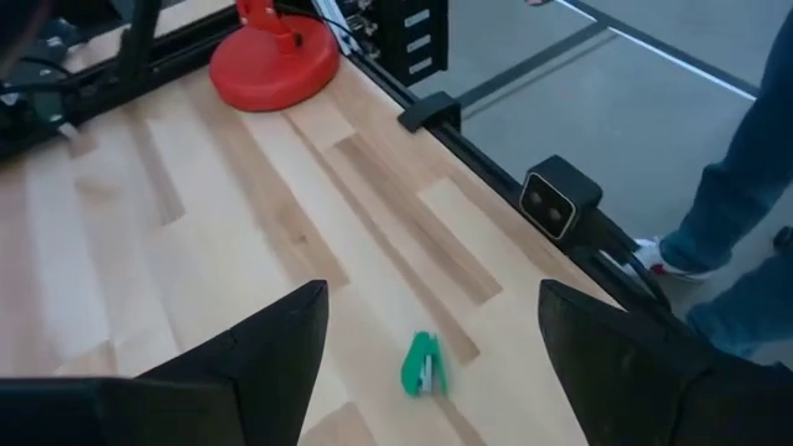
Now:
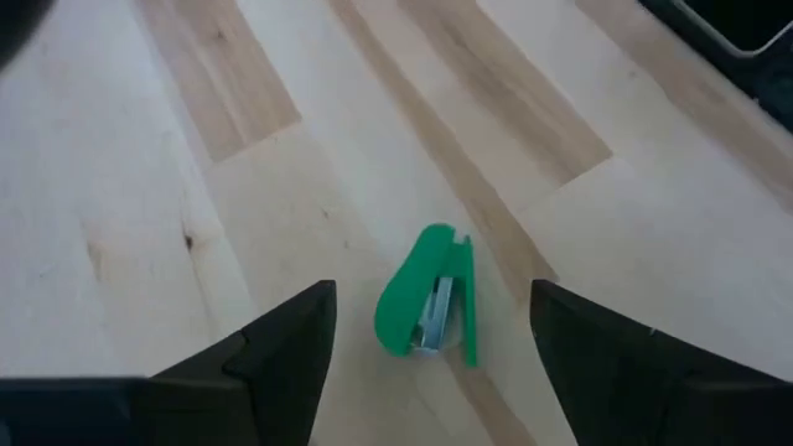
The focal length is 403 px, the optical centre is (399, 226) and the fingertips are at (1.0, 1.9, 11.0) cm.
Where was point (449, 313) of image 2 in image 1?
[432, 371]
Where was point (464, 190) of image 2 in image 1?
[433, 312]
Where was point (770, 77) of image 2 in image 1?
[570, 246]
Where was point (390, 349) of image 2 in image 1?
[409, 393]
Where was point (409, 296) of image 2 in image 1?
[414, 365]
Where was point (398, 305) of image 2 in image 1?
[409, 370]
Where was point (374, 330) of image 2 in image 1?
[401, 383]
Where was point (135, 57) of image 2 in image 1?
[258, 250]
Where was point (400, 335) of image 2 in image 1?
[412, 384]
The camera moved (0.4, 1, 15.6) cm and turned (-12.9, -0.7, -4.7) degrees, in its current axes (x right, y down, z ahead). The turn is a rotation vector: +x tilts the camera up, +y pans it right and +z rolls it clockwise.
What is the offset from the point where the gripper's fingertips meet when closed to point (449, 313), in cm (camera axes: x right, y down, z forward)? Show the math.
Same point in image 1: (432, 371)
Lens distortion: small
Without the rotation = (432, 371) rotated by (12.9, 0.7, 4.7) degrees = (427, 277)
Parallax in y = 277 - 313 = -36 px
Pixels from centre = 277 - 226 = 51 px
Depth = (focal length * move down - pixels from centre * move ahead) / parallax = (403 * 1 - 51 * 15.6) / (-36) = (403 - 795.6) / (-36) = -392.6 / (-36) = 10.9 cm
Right of the camera = (x - centre x) * depth / focal length = (449 - 399) * 10.9 / 403 = 1.4 cm
Down from the camera = (y - centre y) * depth / focal length = (313 - 226) * 10.9 / 403 = 2.4 cm
From the fingertips = (right, down, depth) - fingertips = (1.4, 2.4, 10.9) - (1.0, 1.9, 11.0) = (0.4, 0.5, -0.1) cm
If I closed now, would that point be between the fingertips? yes
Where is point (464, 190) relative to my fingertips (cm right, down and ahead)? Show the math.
Same point in image 1: (433, 312)
Lens distortion: small
Without the rotation = (433, 312) rotated by (12.9, 0.7, 4.7) degrees = (434, 223)
Parallax in y = 223 - 190 = 33 px
Pixels from centre = 223 - 226 = -3 px
Depth = (focal length * move down - pixels from centre * move ahead) / parallax = (403 * 1 - (-3) * 15.6) / 33 = (403 - (-46.8)) / 33 = 449.8 / 33 = 13.6 cm
Right of the camera = (x - centre x) * depth / focal length = (464 - 399) * 13.6 / 403 = 2.2 cm
Down from the camera = (y - centre y) * depth / focal length = (190 - 226) * 13.6 / 403 = -1.2 cm
From the fingertips = (right, down, depth) - fingertips = (2.2, -1.2, 13.6) - (1.0, 1.9, 11.0) = (1.2, -3.1, 2.6) cm
If I closed now, would that point be between the fingertips? no
